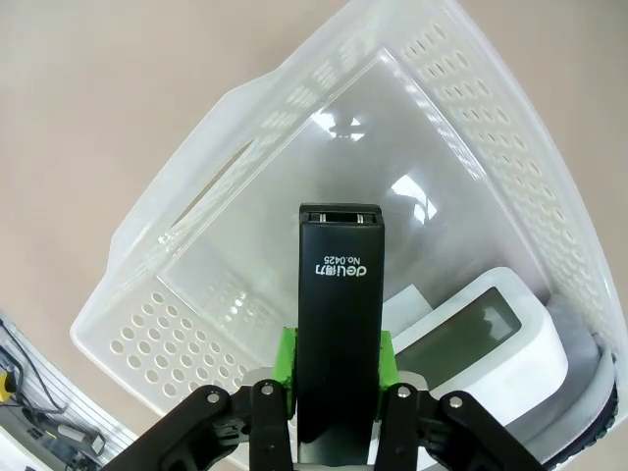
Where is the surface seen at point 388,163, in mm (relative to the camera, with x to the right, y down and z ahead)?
(39, -42, 180)

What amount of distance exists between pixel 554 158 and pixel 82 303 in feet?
1.006

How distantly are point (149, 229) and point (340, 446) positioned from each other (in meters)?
0.109

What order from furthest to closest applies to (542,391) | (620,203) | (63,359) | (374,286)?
(63,359)
(620,203)
(542,391)
(374,286)

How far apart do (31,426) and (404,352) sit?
82.6 cm

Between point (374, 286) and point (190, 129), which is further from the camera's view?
point (190, 129)

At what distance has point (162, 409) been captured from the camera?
161 mm

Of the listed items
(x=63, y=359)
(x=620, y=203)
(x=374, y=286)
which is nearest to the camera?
(x=374, y=286)

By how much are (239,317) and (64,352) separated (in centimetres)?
19.3

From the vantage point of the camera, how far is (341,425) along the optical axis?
11.4 cm

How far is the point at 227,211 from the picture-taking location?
0.197m

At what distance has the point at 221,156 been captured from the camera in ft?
0.402

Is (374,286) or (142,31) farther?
(142,31)

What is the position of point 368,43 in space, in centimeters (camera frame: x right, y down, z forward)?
(2.4, -9.0, 14.1)

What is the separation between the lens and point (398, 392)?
10.2cm

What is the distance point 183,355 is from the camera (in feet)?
0.640

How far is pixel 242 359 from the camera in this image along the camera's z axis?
0.231 meters

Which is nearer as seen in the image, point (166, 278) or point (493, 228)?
point (493, 228)

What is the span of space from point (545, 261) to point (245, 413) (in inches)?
7.42

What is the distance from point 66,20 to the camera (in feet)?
0.511

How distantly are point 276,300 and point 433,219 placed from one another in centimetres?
10.5

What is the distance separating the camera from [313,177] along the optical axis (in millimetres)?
186

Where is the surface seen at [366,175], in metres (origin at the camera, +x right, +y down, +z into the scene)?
(0.027, -0.036, 0.184)
